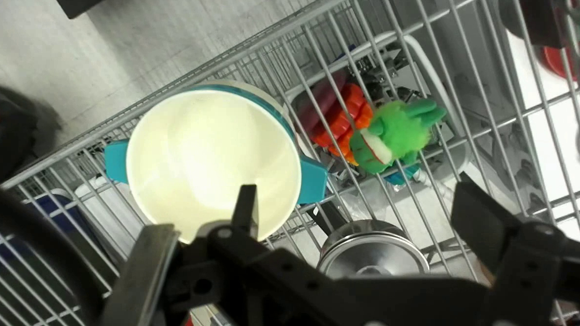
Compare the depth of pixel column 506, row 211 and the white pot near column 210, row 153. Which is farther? the white pot near column 210, row 153
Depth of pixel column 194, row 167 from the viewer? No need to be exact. 31 centimeters
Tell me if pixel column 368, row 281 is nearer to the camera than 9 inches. yes
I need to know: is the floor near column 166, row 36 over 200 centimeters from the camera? no
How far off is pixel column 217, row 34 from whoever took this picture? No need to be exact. 99 centimeters
